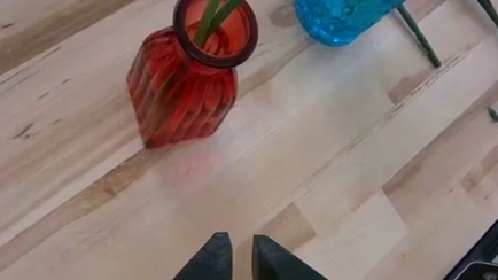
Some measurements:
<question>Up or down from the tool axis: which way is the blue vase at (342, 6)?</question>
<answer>For pointing at the blue vase at (342, 6), the required vertical shift in the gripper frame is up.</answer>
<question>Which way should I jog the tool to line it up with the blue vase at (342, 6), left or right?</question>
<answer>It's right for the blue vase at (342, 6).</answer>
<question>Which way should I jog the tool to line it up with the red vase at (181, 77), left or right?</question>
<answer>It's left for the red vase at (181, 77).</answer>
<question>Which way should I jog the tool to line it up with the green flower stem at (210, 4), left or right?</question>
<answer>It's left for the green flower stem at (210, 4).</answer>
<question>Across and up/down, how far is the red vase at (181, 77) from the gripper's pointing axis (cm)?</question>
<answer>To line the gripper up with the red vase at (181, 77) in its own frame, it should move 2.5 cm left and 4.5 cm up.</answer>
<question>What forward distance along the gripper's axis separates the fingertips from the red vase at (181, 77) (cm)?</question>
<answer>Looks like 8.8 cm.</answer>
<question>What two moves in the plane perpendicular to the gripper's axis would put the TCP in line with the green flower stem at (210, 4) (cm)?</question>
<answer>It's 1.1 cm left and 7.6 cm up in the gripper's frame.</answer>
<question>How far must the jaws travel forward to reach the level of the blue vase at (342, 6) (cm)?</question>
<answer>It's 18.9 cm.</answer>
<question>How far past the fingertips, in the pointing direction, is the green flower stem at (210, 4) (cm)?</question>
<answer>Approximately 7.9 cm.</answer>
